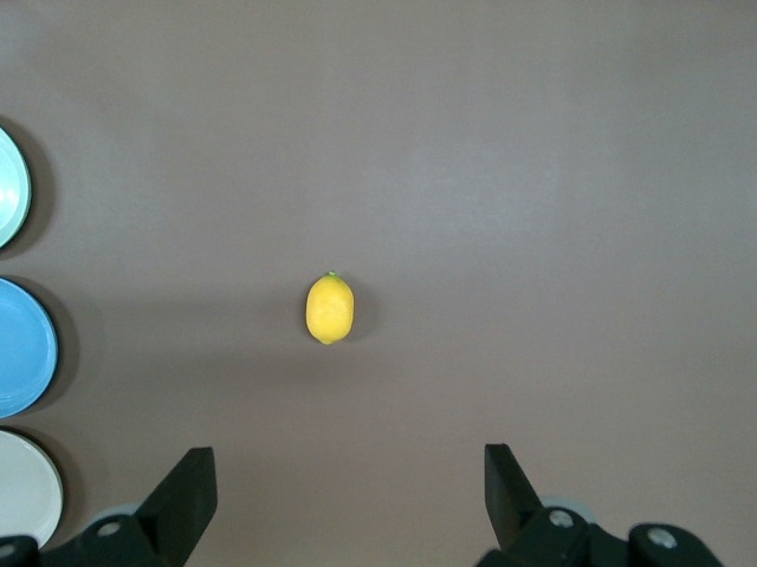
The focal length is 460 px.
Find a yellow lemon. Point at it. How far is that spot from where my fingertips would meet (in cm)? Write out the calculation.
Where the fingertips would meet: pixel (351, 451), depth ≈ 16.4 cm
Yellow lemon: pixel (330, 311), depth ≈ 57.7 cm
Ahead = object depth − fingertip depth = 57.7 − 16.4 = 41.3 cm
Right of the fingertips ≈ -5.3 cm
Down from the fingertips ≈ -2.7 cm
Straight-line distance = √(ahead² + right² + down²) = √(41.3² + (-5.3)² + (-2.7)²) = 41.7 cm
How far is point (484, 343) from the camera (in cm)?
63.0
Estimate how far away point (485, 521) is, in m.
0.655
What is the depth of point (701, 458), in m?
0.643
